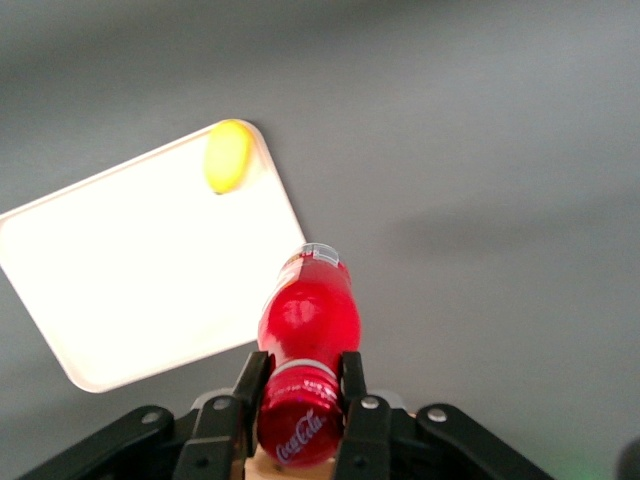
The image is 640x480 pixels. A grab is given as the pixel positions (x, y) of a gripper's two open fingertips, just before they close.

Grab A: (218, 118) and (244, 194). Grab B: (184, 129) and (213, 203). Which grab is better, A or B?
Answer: A

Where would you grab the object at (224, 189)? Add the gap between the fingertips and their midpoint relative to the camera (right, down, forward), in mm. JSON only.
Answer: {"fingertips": [[202, 150], [260, 166]], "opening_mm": 69, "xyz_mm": [-107, -94, 443]}

